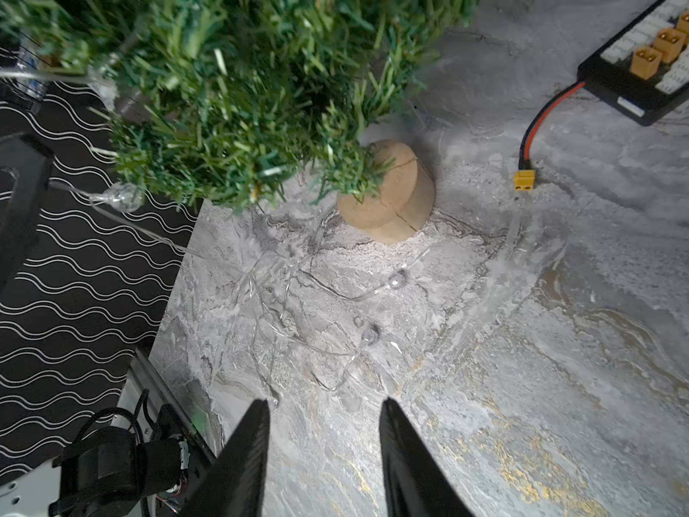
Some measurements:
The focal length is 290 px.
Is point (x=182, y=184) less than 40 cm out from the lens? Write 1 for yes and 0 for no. 1
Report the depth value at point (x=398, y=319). In this image, the depth of point (x=398, y=319) is roughly 30.5 cm.
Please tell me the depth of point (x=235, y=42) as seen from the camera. From the viewpoint of this photo, point (x=235, y=42) is 12.1 cm away.
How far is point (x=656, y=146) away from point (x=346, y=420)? The straight-line distance between point (x=656, y=146) and point (x=346, y=420) is 34.1 cm.
